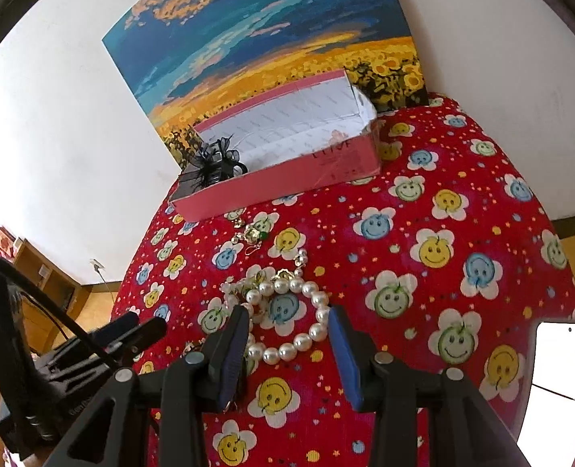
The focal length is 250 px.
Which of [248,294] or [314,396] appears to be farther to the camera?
[248,294]

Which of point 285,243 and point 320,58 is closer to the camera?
point 285,243

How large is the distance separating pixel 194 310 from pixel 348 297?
0.516ft

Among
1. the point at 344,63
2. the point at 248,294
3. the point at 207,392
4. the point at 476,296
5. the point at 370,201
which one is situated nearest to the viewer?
the point at 207,392

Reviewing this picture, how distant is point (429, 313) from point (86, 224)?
1.182 metres

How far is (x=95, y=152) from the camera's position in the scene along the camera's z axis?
0.522 meters

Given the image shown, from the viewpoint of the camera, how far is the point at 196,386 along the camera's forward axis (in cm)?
6.4

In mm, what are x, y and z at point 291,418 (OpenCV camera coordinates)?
(3, 123, 132)

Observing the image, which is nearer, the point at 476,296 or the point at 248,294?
the point at 476,296

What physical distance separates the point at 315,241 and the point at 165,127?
396 mm

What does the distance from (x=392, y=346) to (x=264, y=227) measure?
17.9 centimetres

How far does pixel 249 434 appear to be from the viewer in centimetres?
13.2

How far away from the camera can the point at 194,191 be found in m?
0.366

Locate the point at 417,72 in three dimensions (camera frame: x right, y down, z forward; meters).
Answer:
(0.194, -0.247, 0.276)

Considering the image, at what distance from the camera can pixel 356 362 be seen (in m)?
0.072

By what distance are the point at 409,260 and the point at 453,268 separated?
3.7 cm

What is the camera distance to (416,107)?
0.315 meters

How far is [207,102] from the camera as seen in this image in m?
0.374

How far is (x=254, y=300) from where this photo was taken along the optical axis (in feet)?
0.651

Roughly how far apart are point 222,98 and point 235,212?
215 mm

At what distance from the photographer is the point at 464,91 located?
11.77 inches

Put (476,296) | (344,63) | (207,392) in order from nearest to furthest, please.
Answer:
(207,392)
(476,296)
(344,63)

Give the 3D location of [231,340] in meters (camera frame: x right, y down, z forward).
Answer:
(-0.022, 0.041, 0.088)
